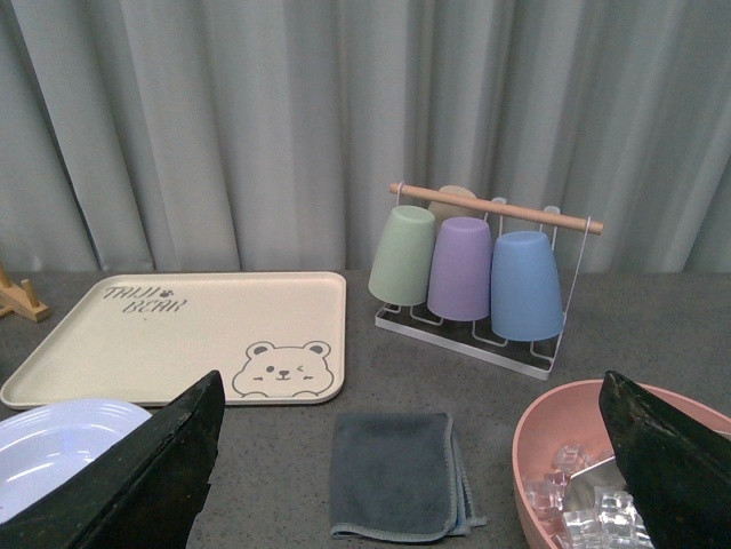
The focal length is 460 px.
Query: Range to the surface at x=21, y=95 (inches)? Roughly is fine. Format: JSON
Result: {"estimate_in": 24}
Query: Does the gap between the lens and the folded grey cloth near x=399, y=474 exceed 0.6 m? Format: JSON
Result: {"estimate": false}
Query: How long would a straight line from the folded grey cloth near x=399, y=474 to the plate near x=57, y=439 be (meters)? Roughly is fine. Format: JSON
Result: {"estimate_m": 0.33}
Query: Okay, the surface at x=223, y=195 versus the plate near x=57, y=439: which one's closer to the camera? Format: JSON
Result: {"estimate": "plate near x=57, y=439"}
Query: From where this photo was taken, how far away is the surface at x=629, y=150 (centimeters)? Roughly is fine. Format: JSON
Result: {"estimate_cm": 66}
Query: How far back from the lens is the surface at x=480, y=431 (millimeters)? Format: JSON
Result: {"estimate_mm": 464}
